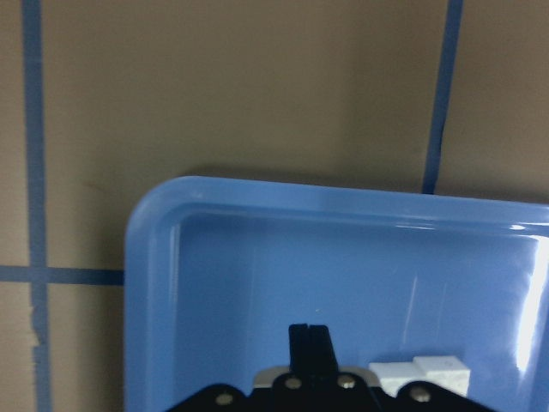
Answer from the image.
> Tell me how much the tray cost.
I can't tell what the tray cost from a photo.
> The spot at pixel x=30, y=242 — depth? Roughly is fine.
24 cm
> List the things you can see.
I can see a blue tray, white blocks, a brown surface with blue lines, a partly hidden pale object and part of a black gripper.
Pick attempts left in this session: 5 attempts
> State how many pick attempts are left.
5 attempts
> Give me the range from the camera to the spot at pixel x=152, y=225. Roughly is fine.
24 cm
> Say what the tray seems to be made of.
It seems to be made of smooth, glossy plastic.
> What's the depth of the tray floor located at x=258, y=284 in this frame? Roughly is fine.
27 cm
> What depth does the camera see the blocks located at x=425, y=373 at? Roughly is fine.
27 cm
